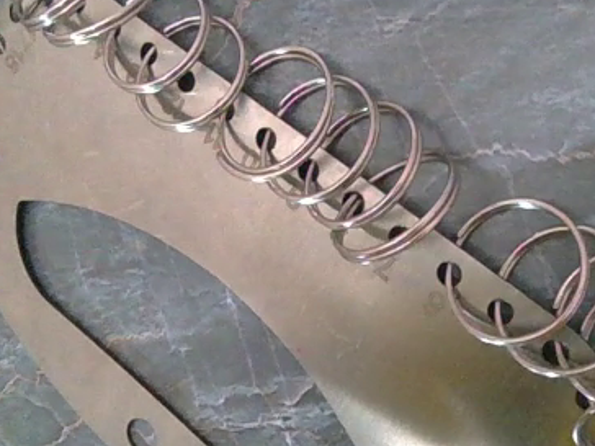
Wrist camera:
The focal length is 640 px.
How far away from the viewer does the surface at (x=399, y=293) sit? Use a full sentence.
The surface at (x=399, y=293) has a depth from the camera of 10.8 cm.

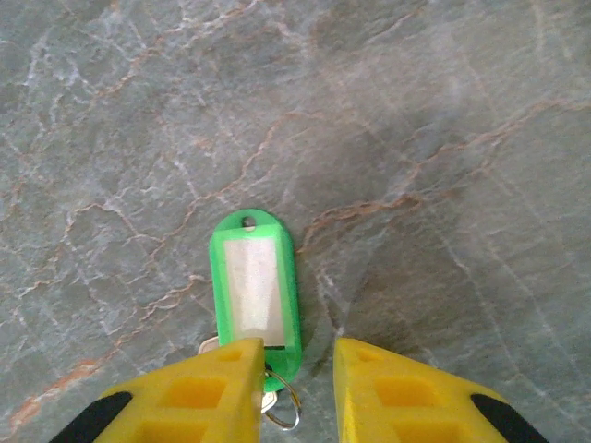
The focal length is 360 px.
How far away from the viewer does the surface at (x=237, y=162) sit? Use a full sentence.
The surface at (x=237, y=162) has a depth from the camera of 9.2 cm.

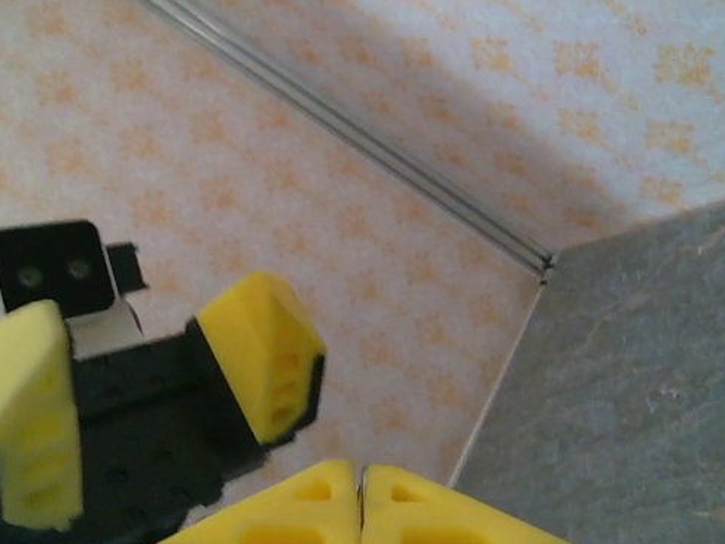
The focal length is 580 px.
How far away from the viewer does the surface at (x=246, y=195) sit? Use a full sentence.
The surface at (x=246, y=195) has a depth from the camera of 82.1 cm.

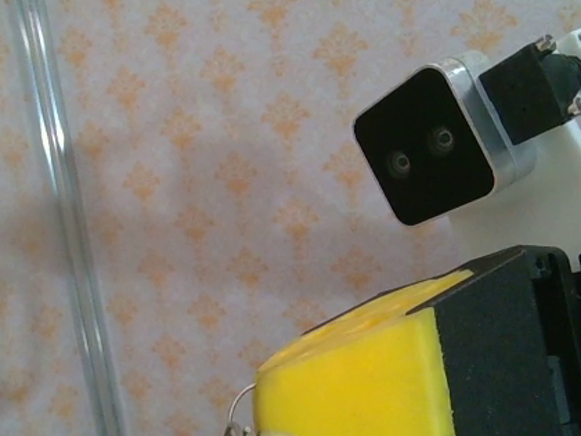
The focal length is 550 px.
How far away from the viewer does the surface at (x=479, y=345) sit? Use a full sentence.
The surface at (x=479, y=345) has a depth from the camera of 11.1 cm.

